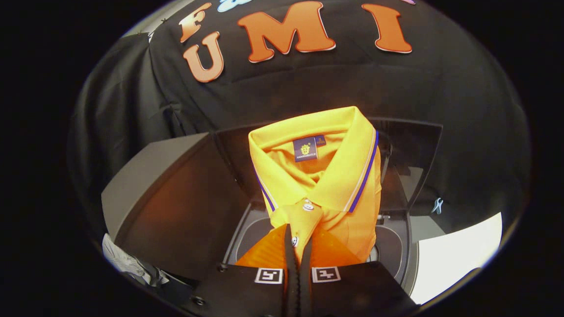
Question: What's the distance from my viewpoint to the washing machine seen at (395,254)? Spell it out.
Answer: Eight inches.

Question: Of pixel (302,275) and the raised lid seen at (171,209), which one is farther from the camera?
Answer: The raised lid seen at (171,209).

Question: Pick the nearer of pixel (313,249) and pixel (207,205).
Answer: Pixel (313,249).

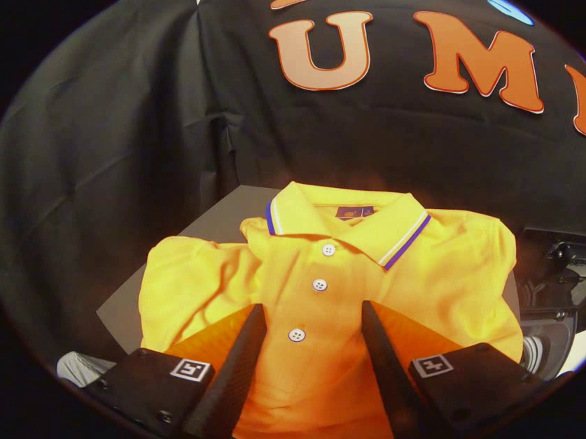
Question: What's the distance from my viewpoint to pixel (348,139)? Spell it out.
Answer: Twenty-nine inches.

Question: Of pixel (333,71) and pixel (481,136), which one is farther from the camera?
Answer: Pixel (333,71).

Question: Pick the nearer of pixel (479,176) and pixel (395,56).
Answer: Pixel (395,56).

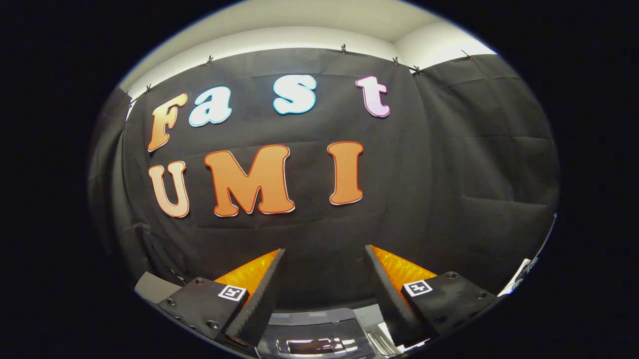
Question: What's the distance from my viewpoint to pixel (446,245)? Spell it out.
Answer: Thirty-two inches.

Question: Of pixel (429,142) and pixel (370,182), which one is farther from the camera?
Answer: Pixel (429,142).

Question: Pick the nearer of pixel (292,121) and pixel (366,172).
Answer: Pixel (292,121).

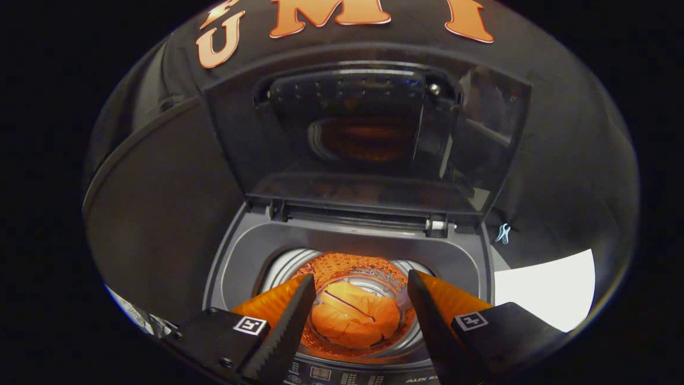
Question: What's the distance from my viewpoint to pixel (401,243)? Spell it out.
Answer: Ten inches.

Question: Of pixel (514,211) and pixel (452,195), which one is farther from the camera?
Answer: Pixel (514,211).

Question: Pick the nearer of pixel (488,138) and pixel (276,250).
Answer: Pixel (488,138).

